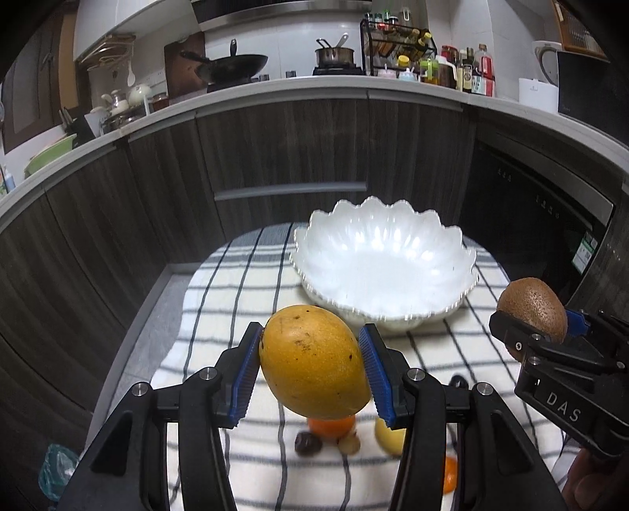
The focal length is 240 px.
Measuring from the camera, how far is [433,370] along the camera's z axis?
0.253m

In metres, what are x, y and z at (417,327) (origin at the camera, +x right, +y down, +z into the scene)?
(0.148, 0.083, 0.306)

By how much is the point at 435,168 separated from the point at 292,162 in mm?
530

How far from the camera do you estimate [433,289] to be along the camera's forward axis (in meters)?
0.346

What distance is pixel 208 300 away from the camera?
36.7cm

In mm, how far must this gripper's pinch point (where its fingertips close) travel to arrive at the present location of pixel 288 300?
234

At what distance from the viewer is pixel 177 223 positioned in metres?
0.947

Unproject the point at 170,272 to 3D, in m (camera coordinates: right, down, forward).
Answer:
(-0.759, 0.025, 1.138)

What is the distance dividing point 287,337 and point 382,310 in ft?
0.843

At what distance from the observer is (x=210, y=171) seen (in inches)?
31.72

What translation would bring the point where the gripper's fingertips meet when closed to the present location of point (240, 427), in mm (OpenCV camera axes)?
(-77, 140, 83)

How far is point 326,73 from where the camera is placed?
0.715 m

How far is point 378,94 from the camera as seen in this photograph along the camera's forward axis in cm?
61.1

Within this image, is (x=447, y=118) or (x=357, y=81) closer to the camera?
(x=357, y=81)

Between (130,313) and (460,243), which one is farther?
(130,313)

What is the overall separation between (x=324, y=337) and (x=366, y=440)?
0.618 feet

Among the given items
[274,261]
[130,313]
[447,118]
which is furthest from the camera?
[130,313]

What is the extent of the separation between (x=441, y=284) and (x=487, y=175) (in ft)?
1.870

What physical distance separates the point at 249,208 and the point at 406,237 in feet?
2.168

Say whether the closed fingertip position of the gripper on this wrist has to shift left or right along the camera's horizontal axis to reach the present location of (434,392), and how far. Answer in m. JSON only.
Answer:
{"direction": "right", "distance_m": 0.040}

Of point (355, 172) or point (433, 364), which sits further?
point (355, 172)

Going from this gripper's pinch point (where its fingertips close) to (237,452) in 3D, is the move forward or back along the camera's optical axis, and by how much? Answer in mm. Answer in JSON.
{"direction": "forward", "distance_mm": 59}

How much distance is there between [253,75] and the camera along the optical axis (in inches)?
31.03

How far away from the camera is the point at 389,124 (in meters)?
0.677

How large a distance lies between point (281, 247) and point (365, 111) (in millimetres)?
557

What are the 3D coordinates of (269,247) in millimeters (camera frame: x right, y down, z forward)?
(-83, -39, 470)

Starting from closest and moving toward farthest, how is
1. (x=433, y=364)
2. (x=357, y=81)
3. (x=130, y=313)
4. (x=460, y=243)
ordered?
1. (x=433, y=364)
2. (x=460, y=243)
3. (x=357, y=81)
4. (x=130, y=313)
